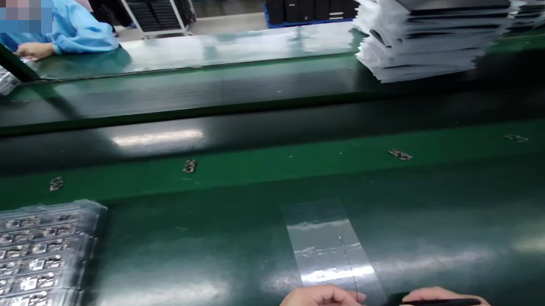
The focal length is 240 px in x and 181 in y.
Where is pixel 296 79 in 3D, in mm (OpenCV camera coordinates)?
(76, -289, 780)

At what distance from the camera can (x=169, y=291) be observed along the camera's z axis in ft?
1.017

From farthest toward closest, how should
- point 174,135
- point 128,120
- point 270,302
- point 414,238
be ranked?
point 128,120 > point 174,135 > point 414,238 > point 270,302

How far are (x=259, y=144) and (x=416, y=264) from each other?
1.382 feet

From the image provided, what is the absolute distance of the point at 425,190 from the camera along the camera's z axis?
1.352 feet

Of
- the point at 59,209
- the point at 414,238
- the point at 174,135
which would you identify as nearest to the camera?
the point at 414,238

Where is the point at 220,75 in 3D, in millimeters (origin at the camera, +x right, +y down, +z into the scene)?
(-165, -320, 838)

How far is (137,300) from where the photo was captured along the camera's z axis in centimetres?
30.4

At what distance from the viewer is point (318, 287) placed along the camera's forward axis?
25.4cm

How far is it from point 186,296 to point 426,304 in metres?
0.309

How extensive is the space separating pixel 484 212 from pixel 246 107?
0.612 meters

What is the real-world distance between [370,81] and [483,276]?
70.0 cm

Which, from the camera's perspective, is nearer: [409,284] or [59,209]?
[409,284]

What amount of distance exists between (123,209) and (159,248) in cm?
13.2

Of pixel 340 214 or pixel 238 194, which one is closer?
pixel 340 214

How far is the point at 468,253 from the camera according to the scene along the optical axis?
1.041ft

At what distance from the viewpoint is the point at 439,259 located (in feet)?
1.032

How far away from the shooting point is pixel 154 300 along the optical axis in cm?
30.1

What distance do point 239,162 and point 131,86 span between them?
595mm

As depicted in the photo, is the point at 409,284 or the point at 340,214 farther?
the point at 340,214

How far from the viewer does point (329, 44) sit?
3.324ft

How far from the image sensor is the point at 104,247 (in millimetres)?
374

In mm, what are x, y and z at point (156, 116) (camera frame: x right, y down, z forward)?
(-316, -125, 699)
